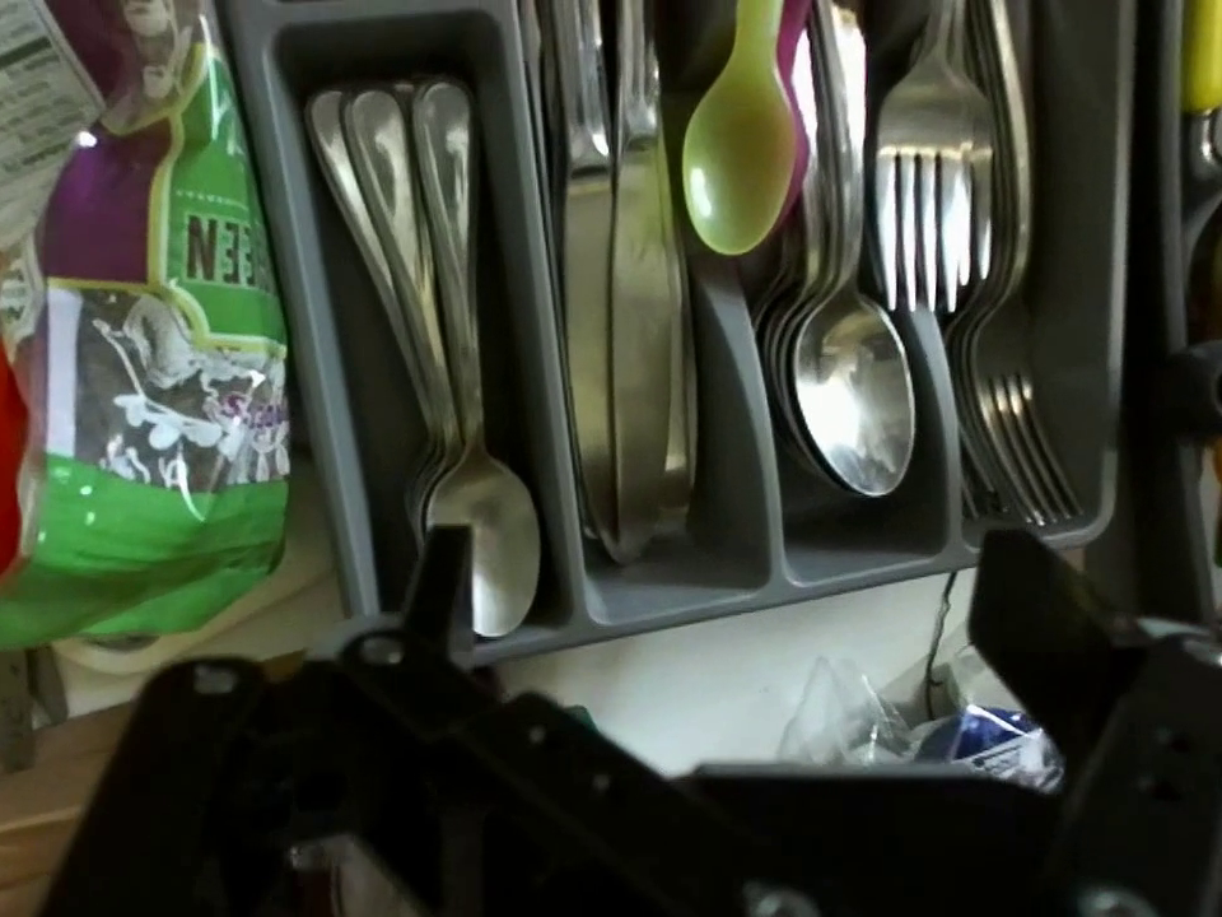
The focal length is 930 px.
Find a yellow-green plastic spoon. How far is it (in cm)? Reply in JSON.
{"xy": [741, 159], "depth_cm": 27.9}
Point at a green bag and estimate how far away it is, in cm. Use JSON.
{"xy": [168, 382], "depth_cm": 20.2}
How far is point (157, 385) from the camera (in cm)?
20.3
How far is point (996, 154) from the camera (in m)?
0.30
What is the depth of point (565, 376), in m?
0.29
